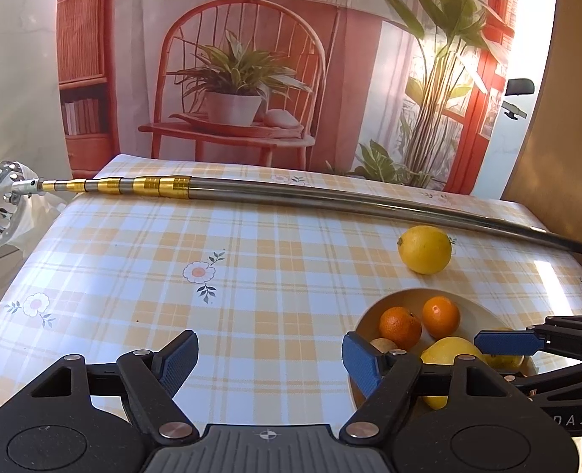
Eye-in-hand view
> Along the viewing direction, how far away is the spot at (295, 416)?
approximately 194 millimeters
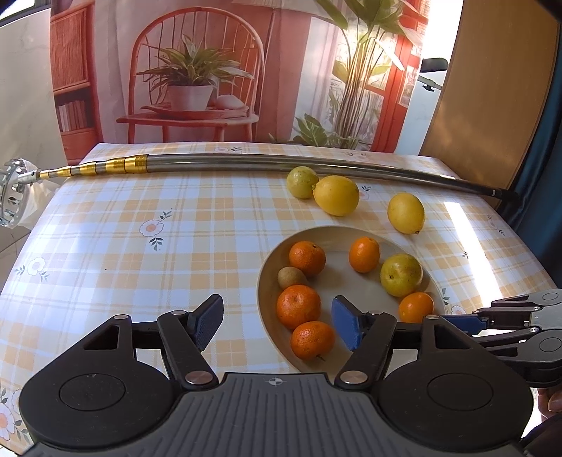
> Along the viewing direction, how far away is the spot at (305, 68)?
approximately 660 millimeters
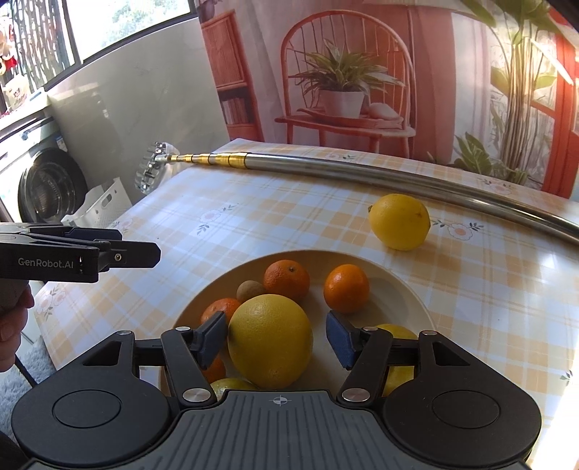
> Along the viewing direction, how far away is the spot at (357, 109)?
approximately 673 millimeters
